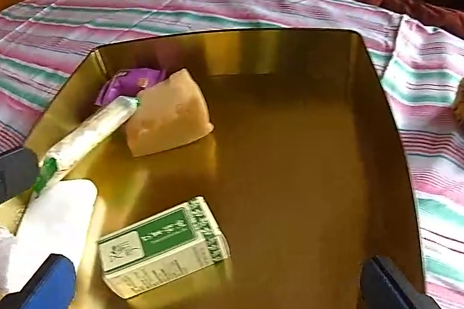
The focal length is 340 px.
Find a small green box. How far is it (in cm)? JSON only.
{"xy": [177, 242], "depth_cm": 18.2}
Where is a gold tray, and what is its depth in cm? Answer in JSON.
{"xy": [301, 171], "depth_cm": 25.1}
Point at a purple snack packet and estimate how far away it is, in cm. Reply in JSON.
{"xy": [130, 81], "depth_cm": 31.4}
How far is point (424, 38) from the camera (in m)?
0.369
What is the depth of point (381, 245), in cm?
19.9
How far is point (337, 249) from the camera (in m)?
0.206
